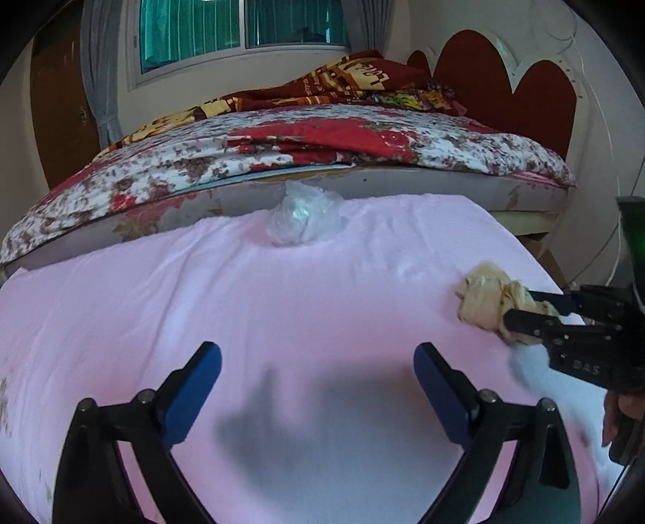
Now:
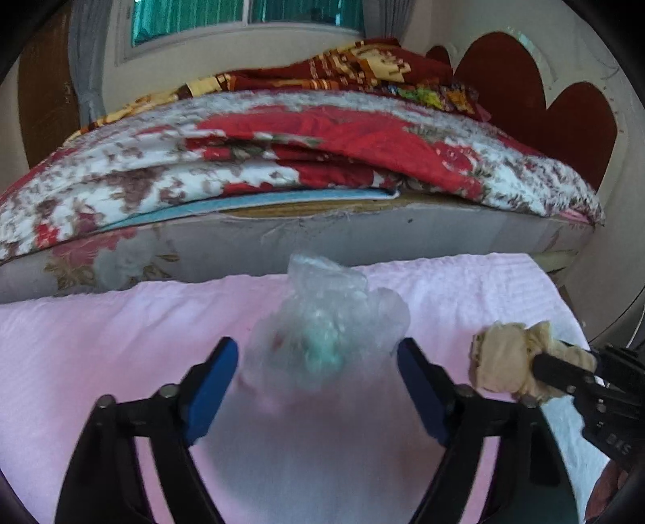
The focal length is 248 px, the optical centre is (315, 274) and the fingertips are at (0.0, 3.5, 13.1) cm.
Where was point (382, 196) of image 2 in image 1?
[344, 166]
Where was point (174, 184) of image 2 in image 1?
[221, 166]
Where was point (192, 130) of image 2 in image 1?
[229, 136]
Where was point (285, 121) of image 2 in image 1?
[283, 129]
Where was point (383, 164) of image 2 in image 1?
[340, 147]
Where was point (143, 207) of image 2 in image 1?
[201, 180]
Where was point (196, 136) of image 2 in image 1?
[234, 139]
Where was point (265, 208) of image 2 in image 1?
[275, 177]
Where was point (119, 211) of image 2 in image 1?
[186, 182]
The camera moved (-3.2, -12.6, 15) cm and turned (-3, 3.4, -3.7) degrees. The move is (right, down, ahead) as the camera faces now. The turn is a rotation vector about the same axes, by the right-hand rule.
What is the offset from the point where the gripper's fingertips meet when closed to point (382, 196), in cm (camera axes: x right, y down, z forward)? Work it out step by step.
Same point in image 1: (344, 166)
Lens distortion: small
Without the rotation = (344, 166) rotated by (3, -3.4, 3.7) degrees = (337, 153)
Shift in x = 337 - 382 = -45 px
Pixels from centre = 337 - 315 = 22 px
Depth = (focal length * move right - pixels from centre * move ahead) / shift = (248 * (-3.2) - 22 * 15) / (-45) = (-793.6 - 330) / (-45) = -1123.6 / (-45) = 25.0 cm
Right of the camera: about 7.1 cm
Down from the camera: about -8.4 cm
Offset = (right, down, depth) - fingertips = (7.1, -8.4, 25.0) - (0.0, 3.5, 13.1) = (7.1, -11.9, 11.9) cm
Is that point where the fingertips would close? no
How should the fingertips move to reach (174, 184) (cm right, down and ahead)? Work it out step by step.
Same point in image 1: (221, 166)
Lens distortion: too large to triangulate
Depth: about 20.0 cm
Right of the camera: about -13.7 cm
Down from the camera: about -8.7 cm
Offset = (right, down, depth) - fingertips = (-13.7, -8.7, 20.0) - (0.0, 3.5, 13.1) = (-13.7, -12.2, 6.9) cm
Is that point where the fingertips would close? no
